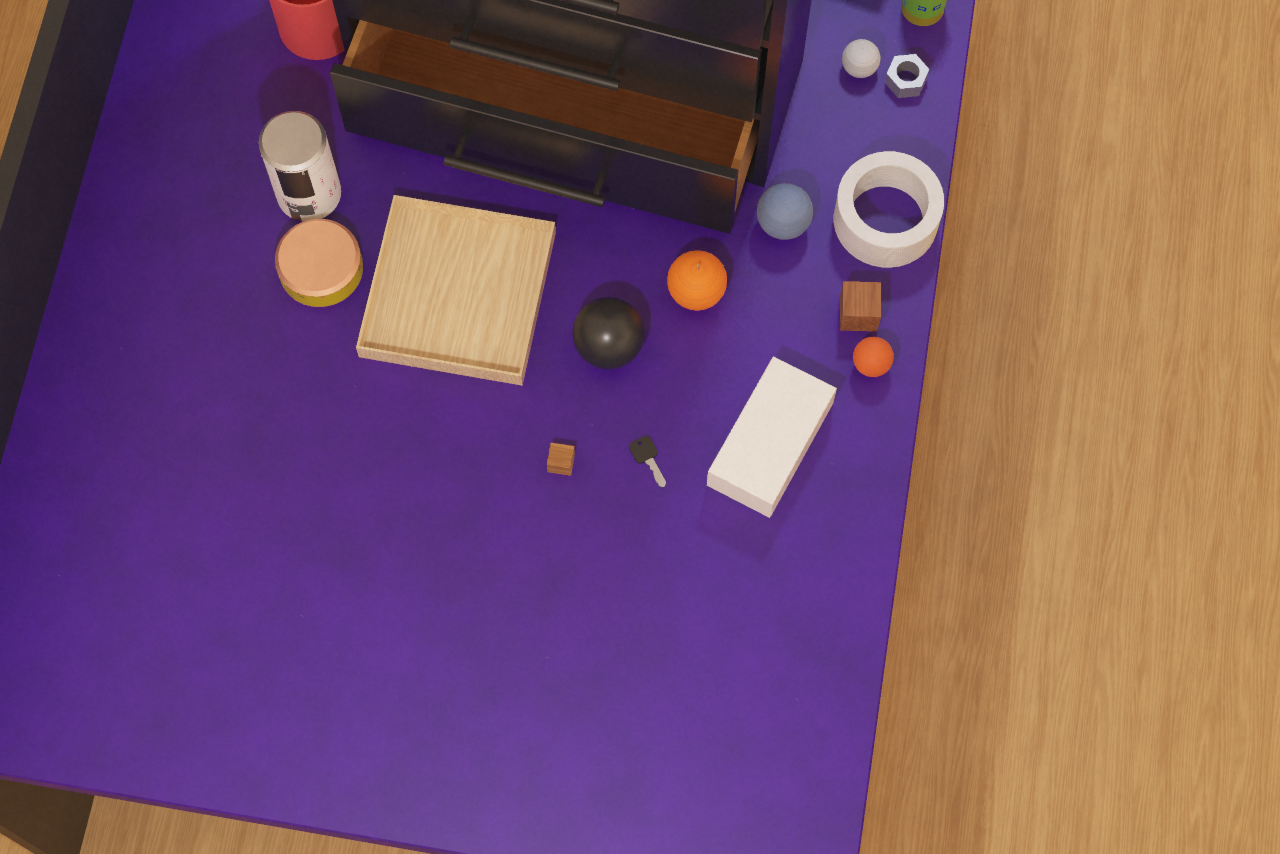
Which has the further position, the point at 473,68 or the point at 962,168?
the point at 962,168

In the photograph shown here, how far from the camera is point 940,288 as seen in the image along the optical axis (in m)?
2.88

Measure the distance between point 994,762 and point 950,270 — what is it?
658mm

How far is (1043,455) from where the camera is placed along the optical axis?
280.2 cm

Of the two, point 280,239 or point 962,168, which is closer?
point 280,239

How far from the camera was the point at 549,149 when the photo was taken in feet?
7.04

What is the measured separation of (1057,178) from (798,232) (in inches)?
34.06

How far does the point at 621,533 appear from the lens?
83.10 inches

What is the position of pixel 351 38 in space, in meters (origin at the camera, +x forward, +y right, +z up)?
(2.198, -0.291, 0.392)

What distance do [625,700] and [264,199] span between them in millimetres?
641

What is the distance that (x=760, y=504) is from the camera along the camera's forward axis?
6.871 feet

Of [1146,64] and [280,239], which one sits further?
[1146,64]

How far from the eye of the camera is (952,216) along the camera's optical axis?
2918mm

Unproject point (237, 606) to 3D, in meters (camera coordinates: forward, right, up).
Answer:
(2.085, -0.385, -0.172)

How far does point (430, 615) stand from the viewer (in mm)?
2082

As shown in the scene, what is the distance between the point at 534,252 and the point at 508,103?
0.17 metres

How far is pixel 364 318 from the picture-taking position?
7.089 ft

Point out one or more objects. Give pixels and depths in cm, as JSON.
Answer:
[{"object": "cube", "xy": [860, 306], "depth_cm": 215.2}, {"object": "ball", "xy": [861, 58], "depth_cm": 224.8}]
